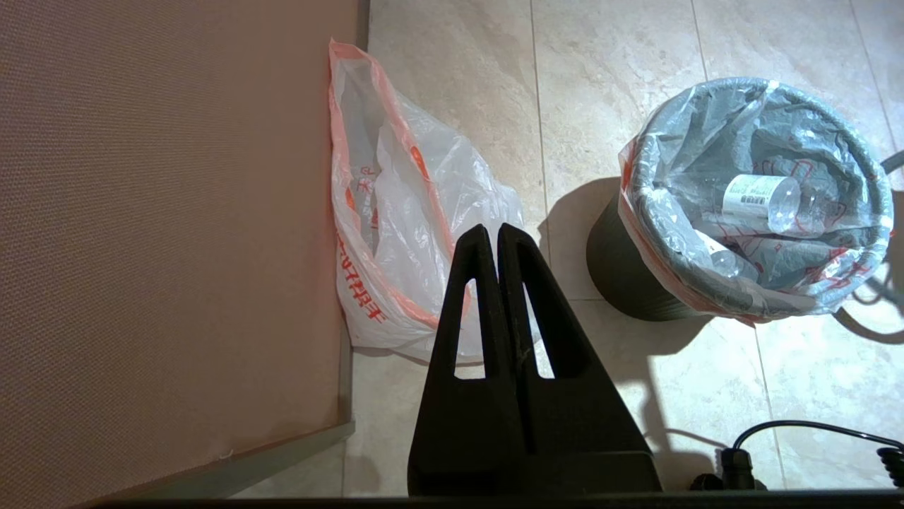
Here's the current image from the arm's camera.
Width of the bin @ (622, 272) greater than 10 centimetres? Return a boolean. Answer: True
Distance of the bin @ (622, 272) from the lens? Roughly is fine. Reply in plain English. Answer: The distance between the lens and the bin @ (622, 272) is 60 centimetres.
